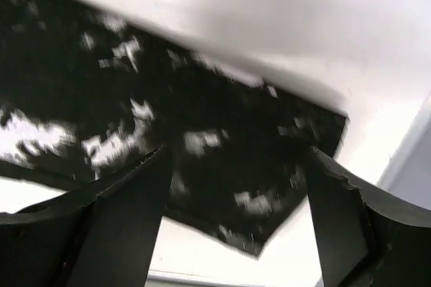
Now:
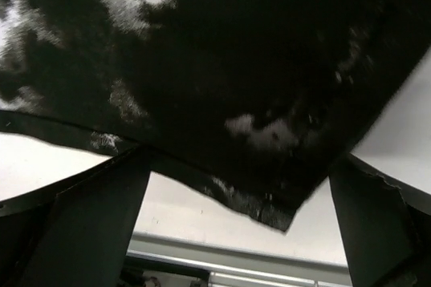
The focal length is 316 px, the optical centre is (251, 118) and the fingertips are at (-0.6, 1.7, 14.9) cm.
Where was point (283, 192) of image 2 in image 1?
[260, 233]
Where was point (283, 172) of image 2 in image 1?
[261, 222]
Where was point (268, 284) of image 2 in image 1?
out of view
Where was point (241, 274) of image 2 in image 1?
out of view
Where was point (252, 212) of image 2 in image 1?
[240, 245]
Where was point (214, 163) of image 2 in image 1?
[222, 217]
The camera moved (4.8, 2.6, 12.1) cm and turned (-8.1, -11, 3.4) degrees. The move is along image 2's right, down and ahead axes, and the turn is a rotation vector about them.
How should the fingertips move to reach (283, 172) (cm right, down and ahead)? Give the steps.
Same point in image 1: (261, 222)
Lens distortion: small
With the camera's turn undone = (261, 222) rotated by (8.1, 11, -3.4) degrees = (326, 174)
Parallax in x = 326 - 283 = 43 px
Pixels from centre = 326 - 251 = 75 px
Depth = (focal length * move right - pixels from centre * move ahead) / parallax = (316 * 4.8 - 75 * 12.1) / 43 = (1516.8 - 907.5) / 43 = 609.3 / 43 = 14.2 cm
Right of the camera = (x - centre x) * depth / focal length = (283 - 251) * 14.2 / 316 = 1.4 cm
Down from the camera = (y - centre y) * depth / focal length = (172 - 118) * 14.2 / 316 = 2.4 cm
Offset = (right, down, depth) - fingertips = (1.4, 2.4, 14.2) - (-0.6, 1.7, 14.9) = (2.0, 0.7, -0.7) cm
Between the fingers? maybe
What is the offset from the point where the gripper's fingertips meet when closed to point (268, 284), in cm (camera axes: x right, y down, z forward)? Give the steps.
Same point in image 1: out of view, so can't triangulate
Estimated depth ~ 27.8 cm
Right of the camera ~ 1.5 cm
Down from the camera ~ 14.8 cm
Offset = (right, down, depth) - fingertips = (1.5, 14.8, 27.8) - (-0.6, 1.7, 14.9) = (2.1, 13.1, 12.9) cm
Between the fingers? no
